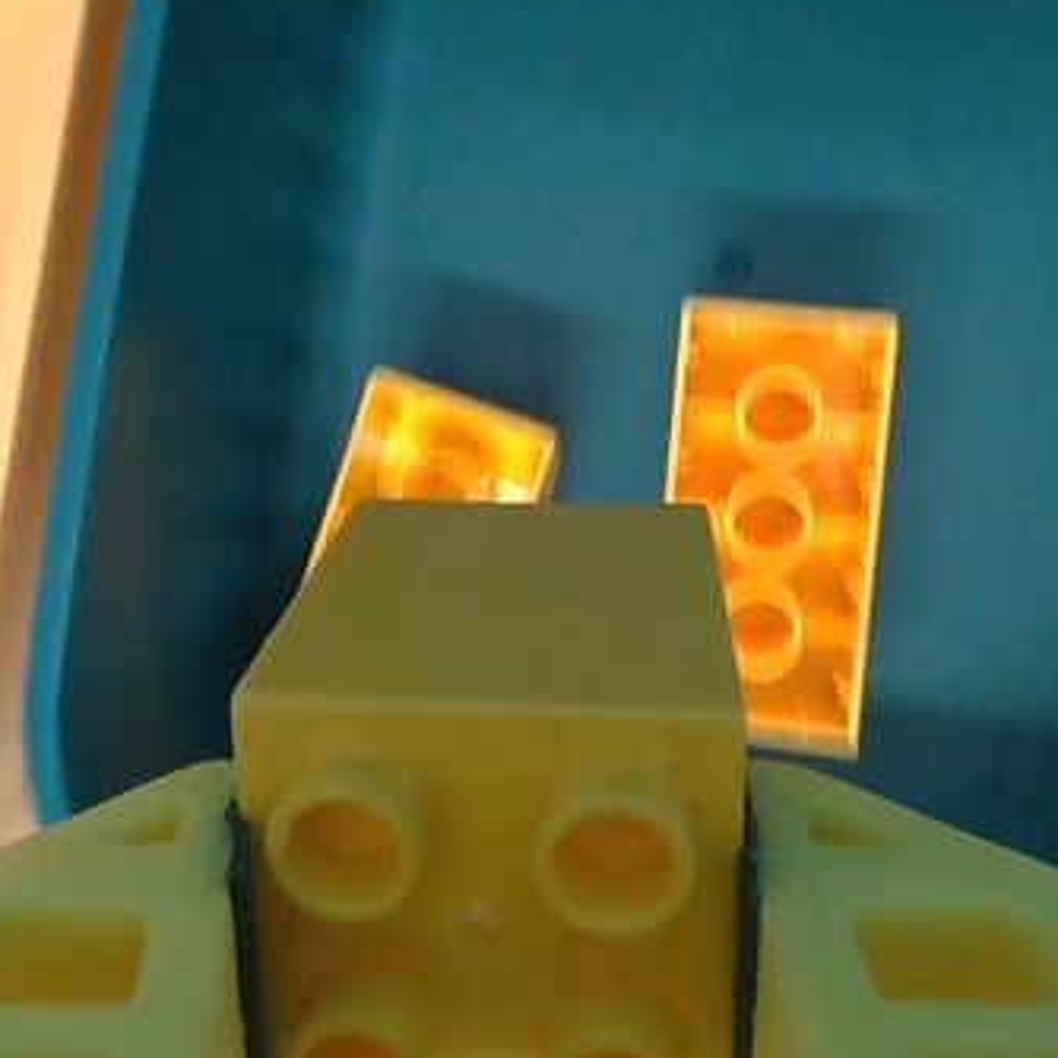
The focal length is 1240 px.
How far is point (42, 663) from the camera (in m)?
0.163
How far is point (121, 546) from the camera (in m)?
0.172
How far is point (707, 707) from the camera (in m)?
0.076
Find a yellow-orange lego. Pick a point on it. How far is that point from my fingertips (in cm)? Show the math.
Where the fingertips would meet: at (501, 837), depth ≈ 9.3 cm
Yellow-orange lego: at (783, 388), depth ≈ 18.5 cm
Ahead = object depth - fingertip depth = 18.5 - 9.3 = 9.2 cm
Right of the fingertips ≈ 4.3 cm
Down from the fingertips ≈ -3.3 cm
Distance = √(ahead² + right² + down²) = √(9.2² + 4.3² + (-3.3)²) = 10.7 cm
